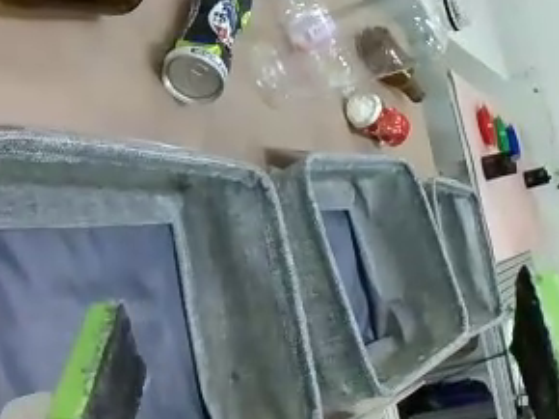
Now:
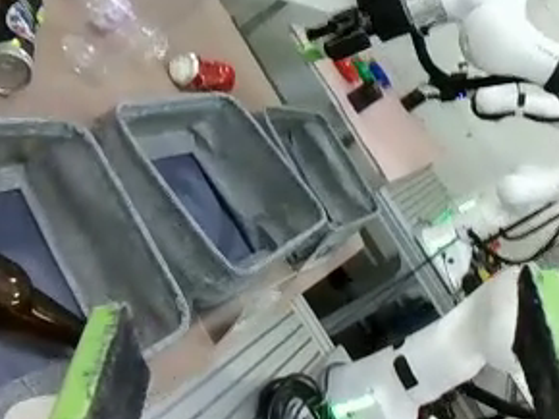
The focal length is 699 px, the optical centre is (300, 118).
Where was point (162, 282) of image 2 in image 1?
[304, 388]
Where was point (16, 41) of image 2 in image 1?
[217, 48]
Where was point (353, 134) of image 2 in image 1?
[477, 200]
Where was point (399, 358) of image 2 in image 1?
out of view
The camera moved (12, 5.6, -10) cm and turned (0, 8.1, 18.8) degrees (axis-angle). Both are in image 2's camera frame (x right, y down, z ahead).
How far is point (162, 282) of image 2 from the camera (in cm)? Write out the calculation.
Same point in image 1: (304, 388)
Lens distortion: too large to triangulate
Depth ≈ 60.1 cm
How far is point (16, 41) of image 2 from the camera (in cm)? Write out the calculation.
Same point in image 1: (217, 48)
Lens distortion: too large to triangulate
Depth ≈ 65.6 cm
